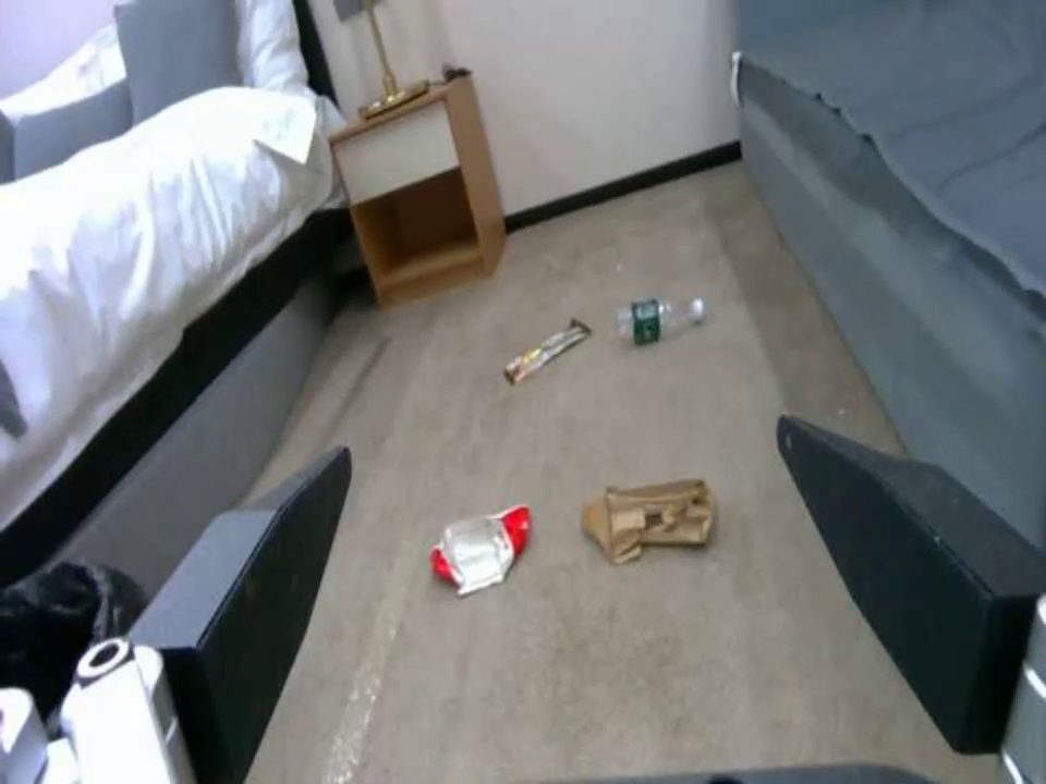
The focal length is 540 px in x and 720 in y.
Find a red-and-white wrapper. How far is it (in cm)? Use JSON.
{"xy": [478, 547], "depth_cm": 78.6}
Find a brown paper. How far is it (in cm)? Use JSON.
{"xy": [652, 519], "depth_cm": 71.6}
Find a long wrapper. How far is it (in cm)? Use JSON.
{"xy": [547, 351], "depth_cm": 120.8}
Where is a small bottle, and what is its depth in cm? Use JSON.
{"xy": [658, 319], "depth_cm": 108.5}
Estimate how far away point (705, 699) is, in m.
0.558
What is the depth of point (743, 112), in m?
1.321
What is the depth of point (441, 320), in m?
1.560
